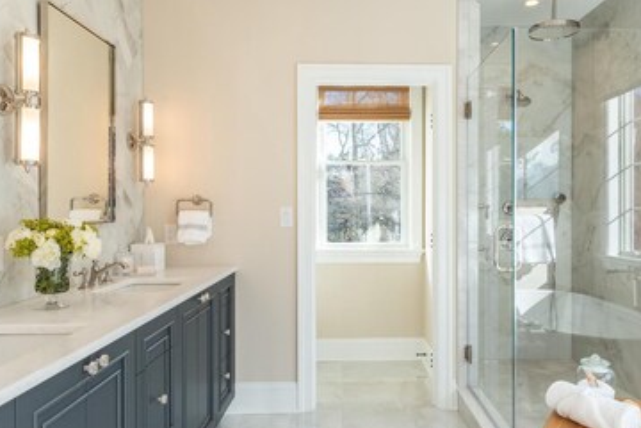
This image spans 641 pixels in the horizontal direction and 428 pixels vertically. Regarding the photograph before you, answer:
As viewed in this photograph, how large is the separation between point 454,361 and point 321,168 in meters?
2.01

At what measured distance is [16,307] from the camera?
2.04 meters

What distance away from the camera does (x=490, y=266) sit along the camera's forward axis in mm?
3095

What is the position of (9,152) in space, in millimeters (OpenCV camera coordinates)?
(-1132, -227, 2055)

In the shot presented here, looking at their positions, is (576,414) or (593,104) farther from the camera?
(593,104)

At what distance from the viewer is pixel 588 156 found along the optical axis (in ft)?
10.2

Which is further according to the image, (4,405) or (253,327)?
(253,327)

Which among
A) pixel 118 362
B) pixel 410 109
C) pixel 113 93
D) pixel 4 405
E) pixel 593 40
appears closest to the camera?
pixel 4 405

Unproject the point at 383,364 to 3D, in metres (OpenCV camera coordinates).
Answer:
(0.52, 1.21, 4.30)

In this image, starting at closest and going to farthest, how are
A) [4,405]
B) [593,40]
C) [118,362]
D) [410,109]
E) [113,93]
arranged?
[4,405] → [118,362] → [113,93] → [593,40] → [410,109]

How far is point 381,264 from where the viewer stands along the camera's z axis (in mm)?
4440

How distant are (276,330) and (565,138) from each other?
83.2 inches

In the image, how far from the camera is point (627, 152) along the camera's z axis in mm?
2965

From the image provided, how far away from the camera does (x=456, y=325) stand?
331 cm

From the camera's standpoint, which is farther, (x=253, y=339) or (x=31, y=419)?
(x=253, y=339)

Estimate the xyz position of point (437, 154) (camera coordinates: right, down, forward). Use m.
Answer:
(0.74, -0.38, 3.33)

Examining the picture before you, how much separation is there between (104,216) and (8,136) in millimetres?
793

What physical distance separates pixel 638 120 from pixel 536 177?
0.69 metres

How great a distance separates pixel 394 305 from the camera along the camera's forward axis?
14.6 ft

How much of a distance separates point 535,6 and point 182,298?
323 centimetres

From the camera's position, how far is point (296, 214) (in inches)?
130

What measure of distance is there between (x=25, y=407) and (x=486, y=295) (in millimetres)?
2542

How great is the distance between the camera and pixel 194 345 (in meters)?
2.47
